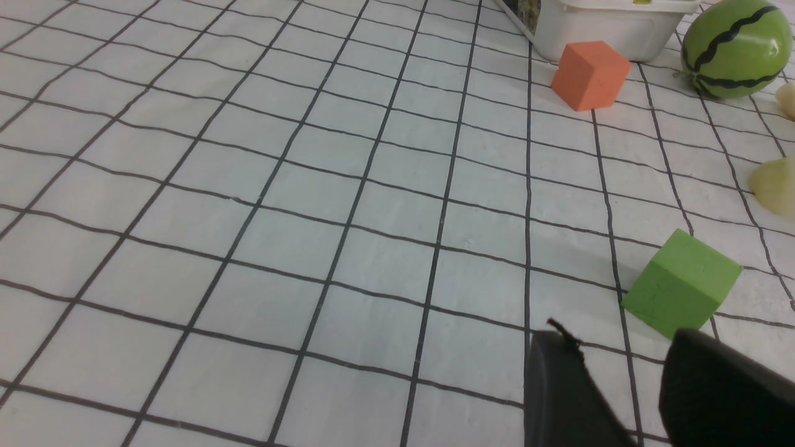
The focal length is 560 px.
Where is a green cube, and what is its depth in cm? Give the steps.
Pixel: (679, 285)
Opposite edges: (652, 327), (711, 248)
Size in pixels = √((711 − 652)² + (327 − 248)²) = 99 px
Real size ≈ 4.8 cm
Depth = focal length × real size ÷ size in pixels = 560 × 4.8 ÷ 99 = 27.2 cm
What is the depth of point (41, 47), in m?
0.356
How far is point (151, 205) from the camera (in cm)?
27.3
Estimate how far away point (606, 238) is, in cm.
32.0
